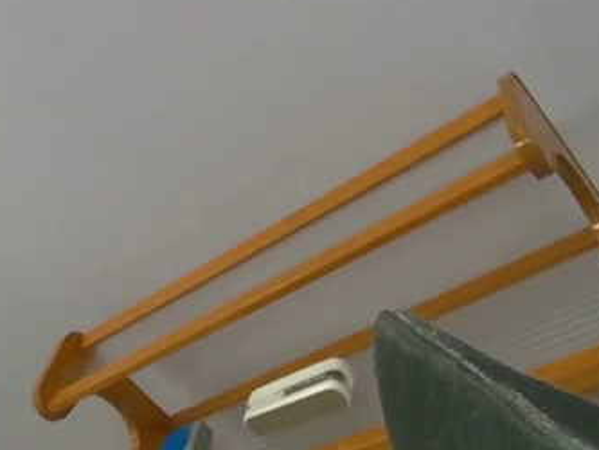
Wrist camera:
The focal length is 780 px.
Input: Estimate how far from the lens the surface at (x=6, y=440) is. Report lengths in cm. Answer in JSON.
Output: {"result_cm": 96.3}
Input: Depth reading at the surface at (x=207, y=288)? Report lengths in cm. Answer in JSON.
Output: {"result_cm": 71.7}
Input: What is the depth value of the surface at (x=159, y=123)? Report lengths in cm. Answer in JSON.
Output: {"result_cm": 69.6}
